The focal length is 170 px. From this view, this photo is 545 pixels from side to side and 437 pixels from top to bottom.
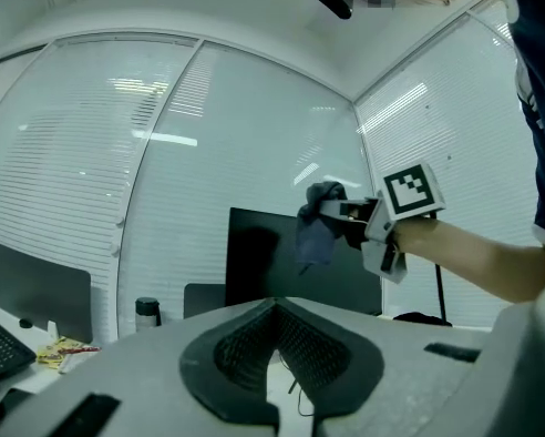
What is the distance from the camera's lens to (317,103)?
3.315ft

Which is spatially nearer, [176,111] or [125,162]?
[125,162]

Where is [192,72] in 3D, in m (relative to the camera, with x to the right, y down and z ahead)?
(-0.433, -0.787, 0.677)

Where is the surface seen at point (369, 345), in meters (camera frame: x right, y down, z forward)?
(0.039, 0.051, 0.052)

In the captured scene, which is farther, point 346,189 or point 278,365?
point 346,189

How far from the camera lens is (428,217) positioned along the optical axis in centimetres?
17.7

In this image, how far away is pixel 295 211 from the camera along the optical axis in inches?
29.04

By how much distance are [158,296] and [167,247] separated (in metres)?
0.165

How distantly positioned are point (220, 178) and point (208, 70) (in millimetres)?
696

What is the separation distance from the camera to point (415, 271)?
724 millimetres

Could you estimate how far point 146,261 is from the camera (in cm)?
46.3

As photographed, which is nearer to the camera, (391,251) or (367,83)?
(391,251)

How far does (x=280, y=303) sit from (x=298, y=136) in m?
0.913

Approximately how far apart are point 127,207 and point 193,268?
30.8cm

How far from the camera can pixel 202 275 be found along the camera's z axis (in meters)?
0.530

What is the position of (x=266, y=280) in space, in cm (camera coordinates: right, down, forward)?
(-1.6, 15.8, 41.5)

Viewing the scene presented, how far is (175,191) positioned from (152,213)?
0.113 m

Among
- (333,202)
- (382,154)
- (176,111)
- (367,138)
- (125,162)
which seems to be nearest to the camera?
(333,202)

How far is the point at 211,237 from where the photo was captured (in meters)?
0.570

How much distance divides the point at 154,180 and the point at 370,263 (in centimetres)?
67.8

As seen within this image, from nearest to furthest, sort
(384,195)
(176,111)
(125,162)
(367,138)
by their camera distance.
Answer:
(384,195)
(125,162)
(176,111)
(367,138)

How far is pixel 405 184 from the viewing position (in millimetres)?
174

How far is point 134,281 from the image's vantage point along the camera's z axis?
0.431m
